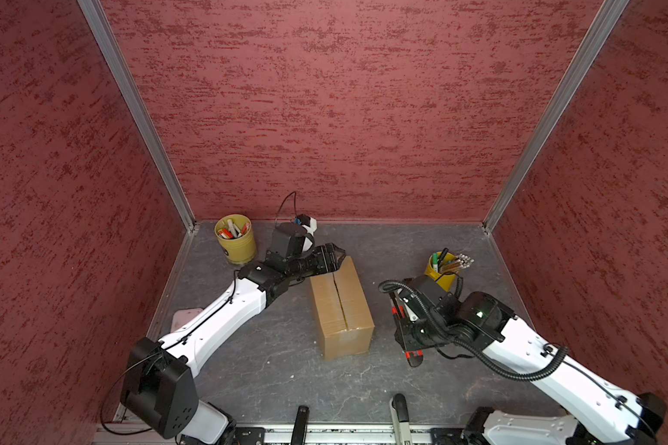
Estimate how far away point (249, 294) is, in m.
0.546
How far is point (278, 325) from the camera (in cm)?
95.9
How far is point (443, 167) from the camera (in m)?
1.069
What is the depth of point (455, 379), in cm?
86.6
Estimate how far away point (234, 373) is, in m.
0.867
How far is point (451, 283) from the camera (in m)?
0.996
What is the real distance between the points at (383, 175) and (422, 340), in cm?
65.6
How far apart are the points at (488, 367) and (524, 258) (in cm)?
79.3
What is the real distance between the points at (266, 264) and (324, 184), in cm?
56.6
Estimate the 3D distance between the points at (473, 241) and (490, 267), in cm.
12.7
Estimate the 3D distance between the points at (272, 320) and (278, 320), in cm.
1.9
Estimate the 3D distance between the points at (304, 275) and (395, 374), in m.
0.414
